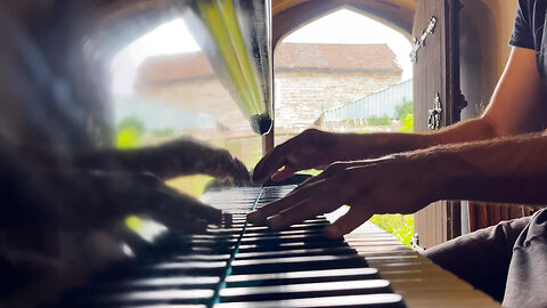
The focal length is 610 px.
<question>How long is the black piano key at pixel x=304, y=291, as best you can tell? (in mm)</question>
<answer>93 millimeters</answer>
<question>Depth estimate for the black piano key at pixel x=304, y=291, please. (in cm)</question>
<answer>33.7 centimeters</answer>
